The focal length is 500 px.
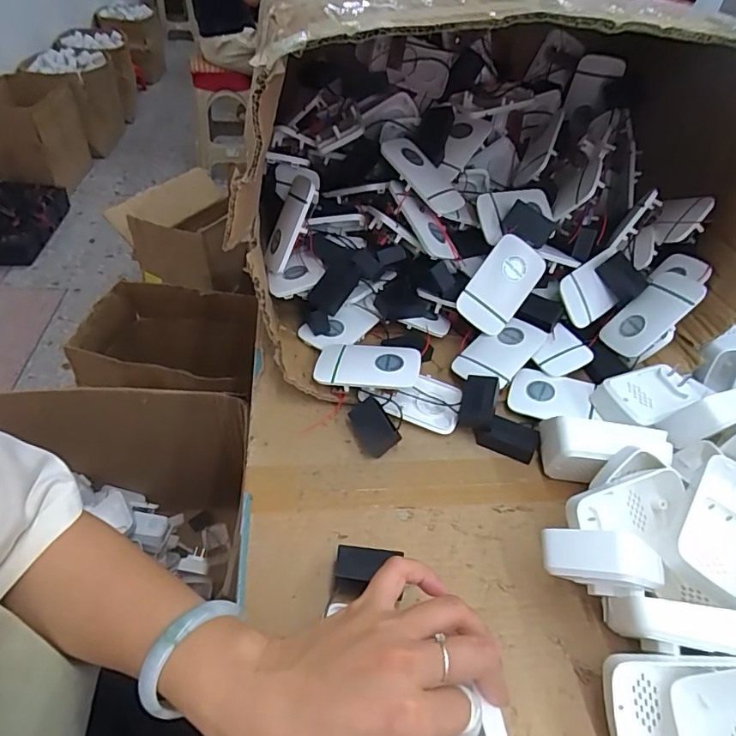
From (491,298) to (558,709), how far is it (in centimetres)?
34.6

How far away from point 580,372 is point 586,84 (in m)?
0.424

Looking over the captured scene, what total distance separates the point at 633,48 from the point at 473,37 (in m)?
0.212

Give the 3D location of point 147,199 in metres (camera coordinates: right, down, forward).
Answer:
(-0.740, -0.567, 1.678)

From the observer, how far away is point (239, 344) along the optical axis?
4.314 ft

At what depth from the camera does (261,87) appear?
0.297 m

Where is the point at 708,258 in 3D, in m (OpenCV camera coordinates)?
(0.362, -0.116, 0.529)

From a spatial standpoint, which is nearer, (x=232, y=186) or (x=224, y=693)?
(x=224, y=693)

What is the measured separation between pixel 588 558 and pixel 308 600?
186mm

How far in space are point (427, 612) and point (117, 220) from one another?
155.1 cm

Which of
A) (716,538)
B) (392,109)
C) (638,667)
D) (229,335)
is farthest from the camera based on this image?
(229,335)

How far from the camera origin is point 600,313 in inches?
21.25

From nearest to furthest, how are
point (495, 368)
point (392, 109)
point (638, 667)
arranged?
point (638, 667), point (495, 368), point (392, 109)

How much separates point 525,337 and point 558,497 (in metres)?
0.164

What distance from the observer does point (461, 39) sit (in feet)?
1.933

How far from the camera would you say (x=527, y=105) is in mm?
606

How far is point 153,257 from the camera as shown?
1.488 metres

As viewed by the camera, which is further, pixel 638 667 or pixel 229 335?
pixel 229 335

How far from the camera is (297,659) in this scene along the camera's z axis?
0.814 ft

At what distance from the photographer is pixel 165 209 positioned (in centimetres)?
170.0

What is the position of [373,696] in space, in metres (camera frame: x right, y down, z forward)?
(0.003, 0.150, 0.228)

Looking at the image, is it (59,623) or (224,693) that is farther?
(59,623)

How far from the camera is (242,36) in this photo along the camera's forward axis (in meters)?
2.167
